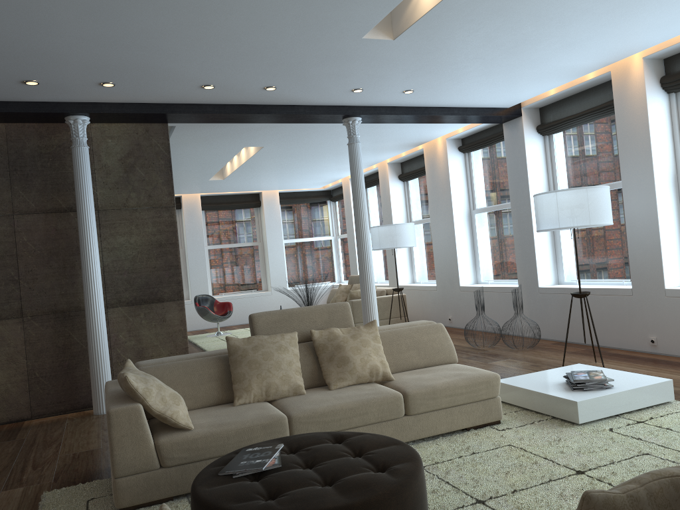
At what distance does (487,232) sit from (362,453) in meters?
6.69

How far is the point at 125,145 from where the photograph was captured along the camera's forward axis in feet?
20.2

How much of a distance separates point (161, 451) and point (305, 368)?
1.21m

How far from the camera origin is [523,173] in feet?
25.1

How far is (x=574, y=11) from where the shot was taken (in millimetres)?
4514

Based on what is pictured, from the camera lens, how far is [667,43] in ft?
18.5

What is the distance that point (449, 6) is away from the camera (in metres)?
4.20

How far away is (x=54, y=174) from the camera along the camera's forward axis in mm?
5888

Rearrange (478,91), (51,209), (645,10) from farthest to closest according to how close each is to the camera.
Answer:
(478,91), (51,209), (645,10)

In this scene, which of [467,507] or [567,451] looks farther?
[567,451]

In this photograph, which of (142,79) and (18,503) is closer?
(18,503)

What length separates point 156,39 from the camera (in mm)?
4295

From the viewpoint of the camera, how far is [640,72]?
234 inches

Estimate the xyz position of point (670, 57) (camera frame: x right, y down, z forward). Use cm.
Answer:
(333, -199, 593)

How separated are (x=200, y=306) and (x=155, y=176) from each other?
5.34 meters

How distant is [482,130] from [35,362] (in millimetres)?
6647

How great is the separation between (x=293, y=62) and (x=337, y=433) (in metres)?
3.27

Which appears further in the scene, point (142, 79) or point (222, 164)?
point (222, 164)

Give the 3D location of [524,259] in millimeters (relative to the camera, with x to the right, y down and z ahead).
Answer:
(2444, 66, 7781)

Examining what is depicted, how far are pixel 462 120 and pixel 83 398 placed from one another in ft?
17.9

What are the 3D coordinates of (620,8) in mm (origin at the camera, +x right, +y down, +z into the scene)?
(2166, -1900, 4547)

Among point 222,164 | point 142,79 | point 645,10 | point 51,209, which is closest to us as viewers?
point 645,10

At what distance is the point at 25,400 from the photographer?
5.71m
